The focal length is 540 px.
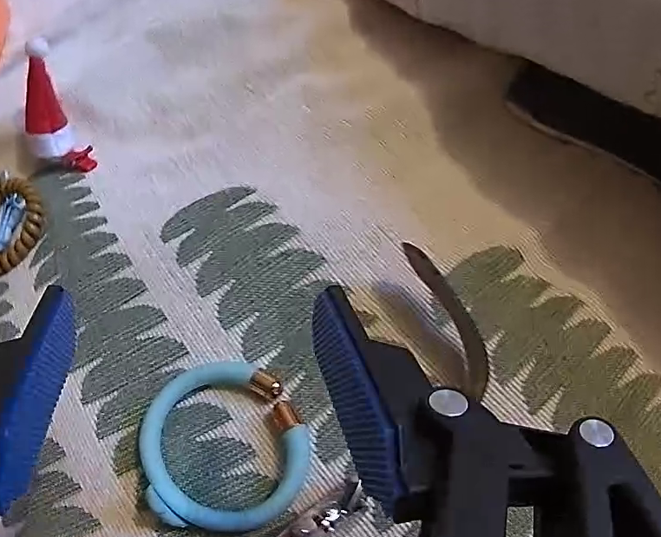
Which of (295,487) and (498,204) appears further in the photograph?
(498,204)

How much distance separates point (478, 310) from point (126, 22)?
1.022ft

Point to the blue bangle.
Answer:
(219, 456)

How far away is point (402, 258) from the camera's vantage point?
0.216 m

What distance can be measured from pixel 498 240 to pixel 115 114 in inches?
8.90

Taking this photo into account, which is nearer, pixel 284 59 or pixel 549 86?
pixel 549 86

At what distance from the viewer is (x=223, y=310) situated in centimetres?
21.1

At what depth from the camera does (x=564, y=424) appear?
174 millimetres

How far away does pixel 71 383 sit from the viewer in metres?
0.199

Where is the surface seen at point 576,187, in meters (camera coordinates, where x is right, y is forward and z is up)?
(0.115, 0.228, 0.031)

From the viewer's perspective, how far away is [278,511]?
16.9cm

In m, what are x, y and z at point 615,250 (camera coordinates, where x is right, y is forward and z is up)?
(0.124, 0.209, 0.002)

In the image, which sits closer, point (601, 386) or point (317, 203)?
point (601, 386)

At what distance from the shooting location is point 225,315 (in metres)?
0.210

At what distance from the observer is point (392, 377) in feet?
0.289

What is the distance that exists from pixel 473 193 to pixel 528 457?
174 mm

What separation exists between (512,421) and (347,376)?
0.109 m

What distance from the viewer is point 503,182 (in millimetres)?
236
